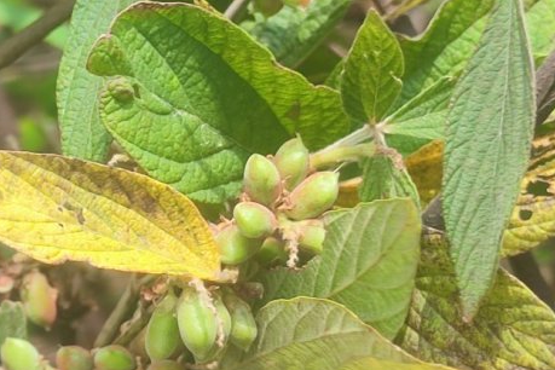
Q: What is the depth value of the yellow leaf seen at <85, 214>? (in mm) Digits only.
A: 273
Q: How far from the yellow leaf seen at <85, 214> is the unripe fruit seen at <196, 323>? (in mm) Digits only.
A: 25
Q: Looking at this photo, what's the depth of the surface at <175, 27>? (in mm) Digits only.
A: 281
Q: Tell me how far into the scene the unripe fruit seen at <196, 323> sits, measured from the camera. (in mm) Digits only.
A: 268
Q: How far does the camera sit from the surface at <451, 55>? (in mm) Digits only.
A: 298
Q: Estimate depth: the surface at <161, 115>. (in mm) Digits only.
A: 284
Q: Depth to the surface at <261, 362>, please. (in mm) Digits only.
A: 284
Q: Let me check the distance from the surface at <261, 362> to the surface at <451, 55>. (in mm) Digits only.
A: 64
